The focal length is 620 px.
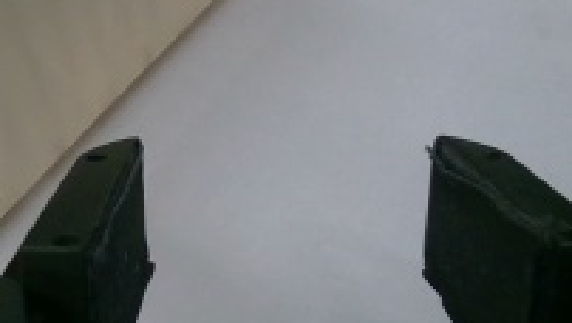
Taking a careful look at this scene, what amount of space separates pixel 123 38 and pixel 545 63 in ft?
0.528

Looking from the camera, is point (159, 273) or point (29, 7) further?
point (159, 273)

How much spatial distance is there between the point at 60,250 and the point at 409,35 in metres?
0.212

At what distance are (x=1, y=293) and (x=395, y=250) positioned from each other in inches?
5.56

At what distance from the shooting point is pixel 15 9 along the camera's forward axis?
5.98 inches

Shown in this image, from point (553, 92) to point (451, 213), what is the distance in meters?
0.165

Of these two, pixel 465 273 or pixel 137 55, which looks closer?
pixel 465 273

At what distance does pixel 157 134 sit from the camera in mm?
217

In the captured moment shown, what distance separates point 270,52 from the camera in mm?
247

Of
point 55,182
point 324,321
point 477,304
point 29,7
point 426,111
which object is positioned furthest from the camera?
point 426,111

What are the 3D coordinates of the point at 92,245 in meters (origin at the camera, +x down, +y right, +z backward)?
(0.010, -0.023, -0.071)

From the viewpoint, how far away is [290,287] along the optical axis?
182mm

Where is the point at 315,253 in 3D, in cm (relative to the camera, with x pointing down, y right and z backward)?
(2.8, 0.9, -18.9)

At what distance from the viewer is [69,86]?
18.8 centimetres

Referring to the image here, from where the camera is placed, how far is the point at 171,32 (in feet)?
0.769

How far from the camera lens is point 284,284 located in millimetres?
182

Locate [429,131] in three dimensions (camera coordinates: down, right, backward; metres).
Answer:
(-0.011, 0.050, -0.223)

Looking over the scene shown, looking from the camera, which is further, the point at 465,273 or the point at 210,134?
the point at 210,134

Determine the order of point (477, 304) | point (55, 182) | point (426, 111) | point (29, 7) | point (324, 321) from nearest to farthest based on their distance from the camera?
point (477, 304) < point (29, 7) < point (324, 321) < point (55, 182) < point (426, 111)

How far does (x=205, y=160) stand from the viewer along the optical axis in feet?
0.693

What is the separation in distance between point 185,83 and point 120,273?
0.528 ft

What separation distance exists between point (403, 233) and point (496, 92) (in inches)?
3.00

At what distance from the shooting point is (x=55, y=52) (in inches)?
6.85
